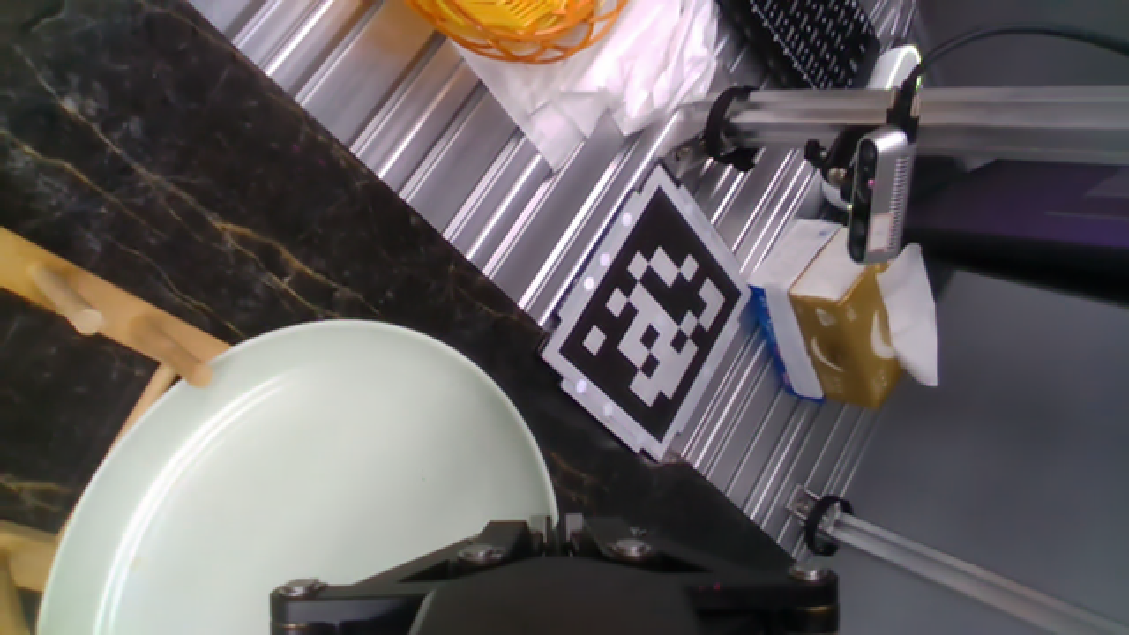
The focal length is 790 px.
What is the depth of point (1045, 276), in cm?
66.1
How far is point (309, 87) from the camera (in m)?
0.42
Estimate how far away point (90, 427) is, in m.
0.38
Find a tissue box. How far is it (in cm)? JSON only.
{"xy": [837, 297], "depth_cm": 64.6}
